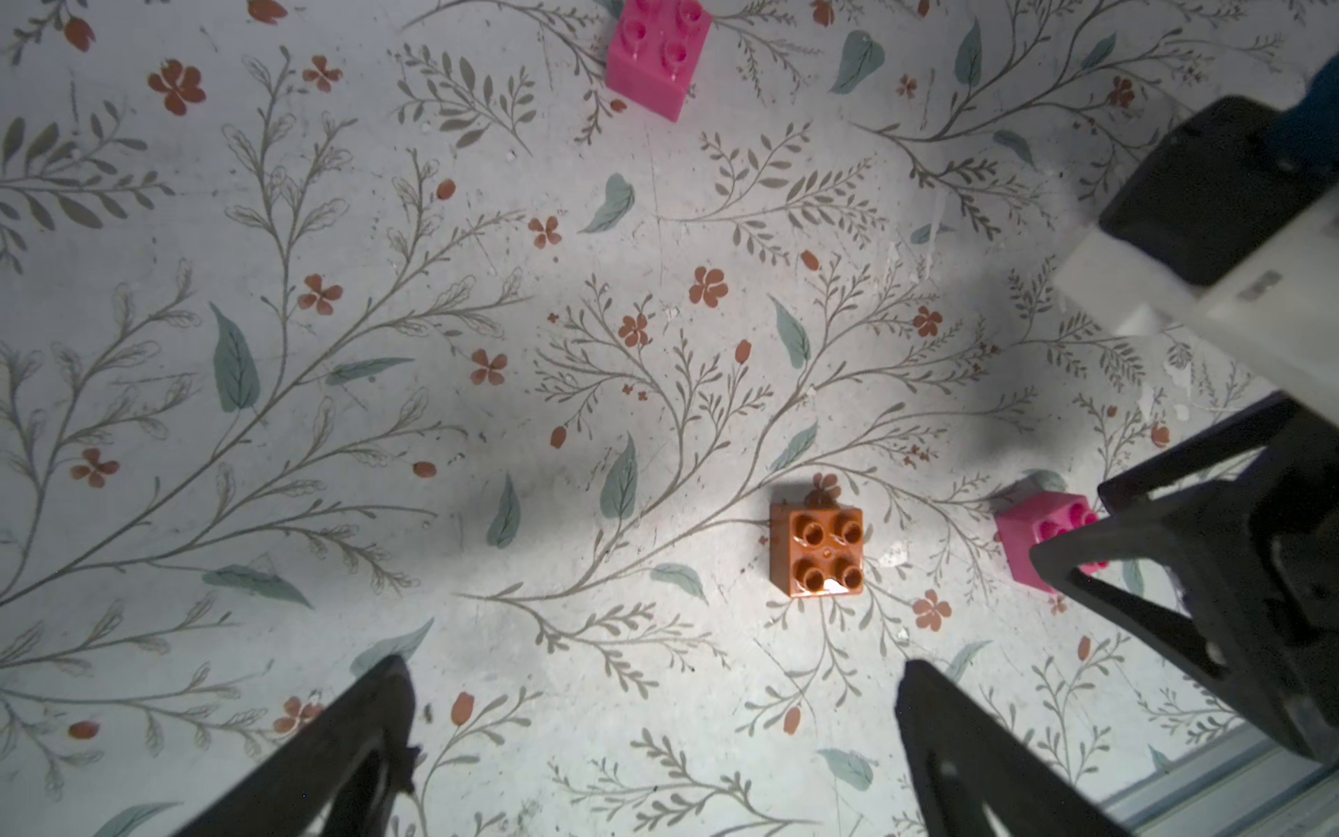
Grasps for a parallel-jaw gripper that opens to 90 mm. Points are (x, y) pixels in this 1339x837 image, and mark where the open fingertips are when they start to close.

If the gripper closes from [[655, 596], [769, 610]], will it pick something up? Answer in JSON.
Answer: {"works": false, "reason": "misses"}

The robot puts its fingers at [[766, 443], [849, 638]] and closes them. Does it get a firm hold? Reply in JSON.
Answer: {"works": true}

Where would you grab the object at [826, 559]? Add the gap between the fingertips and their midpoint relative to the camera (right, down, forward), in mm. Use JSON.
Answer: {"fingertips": [[748, 545], [868, 541]], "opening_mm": 54, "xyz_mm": [58, 48, 196]}

